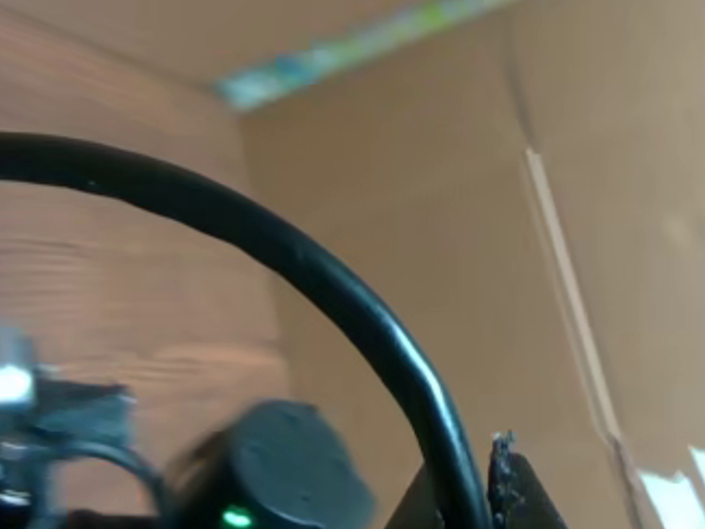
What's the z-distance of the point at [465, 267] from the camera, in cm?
93.9 centimeters, roughly.
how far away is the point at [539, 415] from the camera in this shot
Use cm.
Depth: 88.3 centimeters.
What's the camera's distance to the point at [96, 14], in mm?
847 millimeters from the camera.
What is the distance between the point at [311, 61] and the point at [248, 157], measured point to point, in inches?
Around 6.9 inches, point to point.
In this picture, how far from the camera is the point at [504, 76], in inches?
It's 36.1 inches away.
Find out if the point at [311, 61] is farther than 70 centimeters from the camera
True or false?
True
